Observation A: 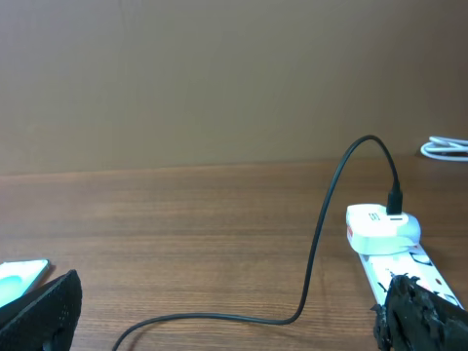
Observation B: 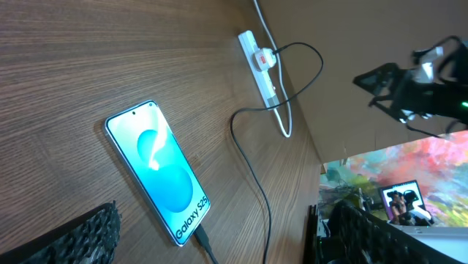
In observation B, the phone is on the left.
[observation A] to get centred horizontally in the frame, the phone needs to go right.
